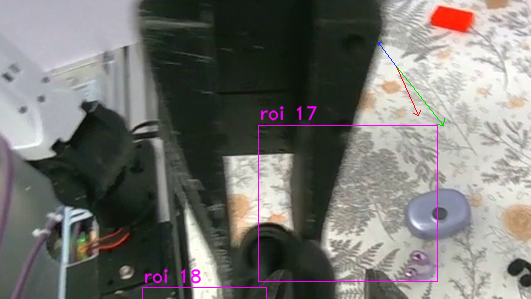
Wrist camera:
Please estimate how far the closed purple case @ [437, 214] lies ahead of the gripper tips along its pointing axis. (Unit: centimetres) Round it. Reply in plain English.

Approx. 23 centimeters.

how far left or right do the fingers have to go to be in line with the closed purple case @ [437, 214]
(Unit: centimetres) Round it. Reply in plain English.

10 centimeters to the right to line up with the closed purple case @ [437, 214].

